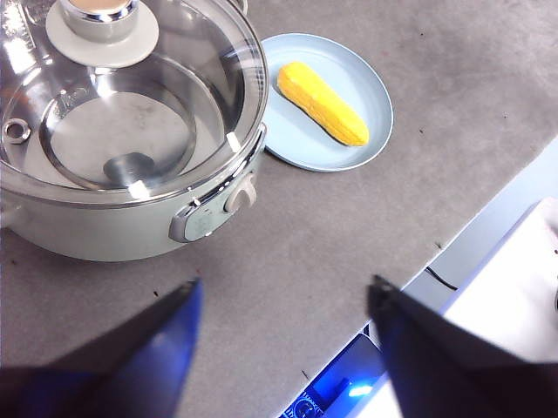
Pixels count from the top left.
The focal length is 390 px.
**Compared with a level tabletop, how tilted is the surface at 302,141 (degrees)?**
1°

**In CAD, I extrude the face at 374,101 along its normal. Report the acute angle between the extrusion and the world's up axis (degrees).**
25°

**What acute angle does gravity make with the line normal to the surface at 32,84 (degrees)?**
63°

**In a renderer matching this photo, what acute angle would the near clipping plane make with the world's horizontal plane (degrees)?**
27°

